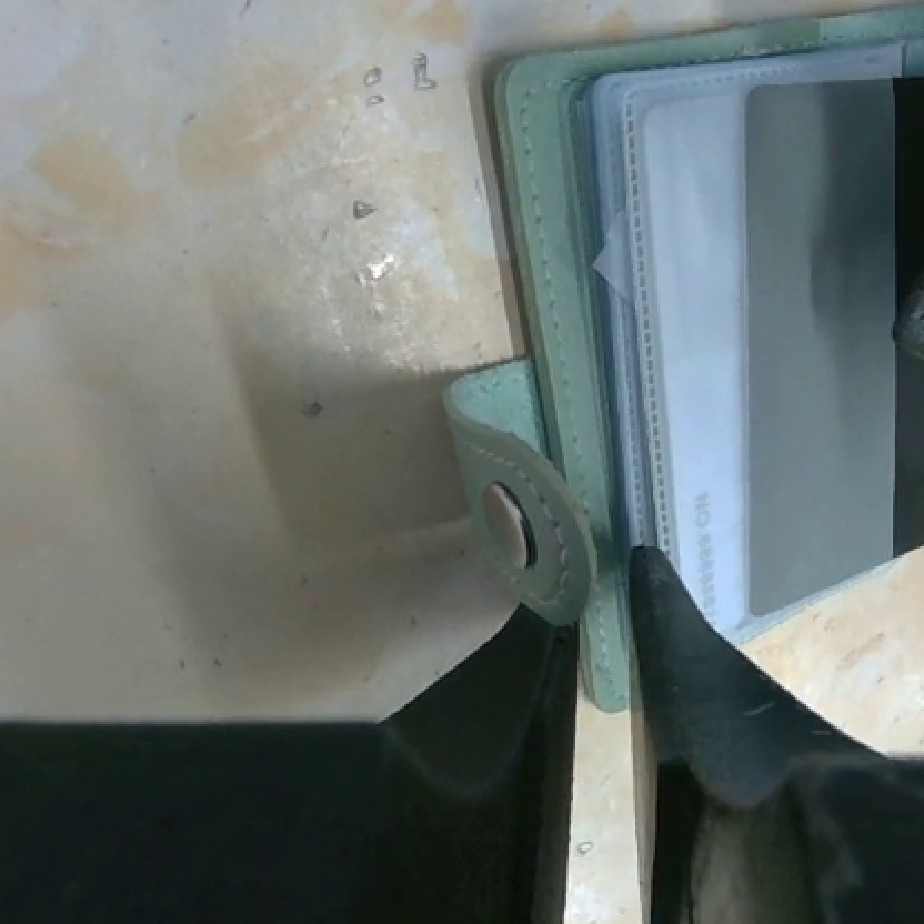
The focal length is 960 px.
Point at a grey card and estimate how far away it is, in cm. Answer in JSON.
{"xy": [822, 267], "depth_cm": 15.4}
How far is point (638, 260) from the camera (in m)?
0.13
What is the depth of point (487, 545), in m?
0.14
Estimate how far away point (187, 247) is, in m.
0.11
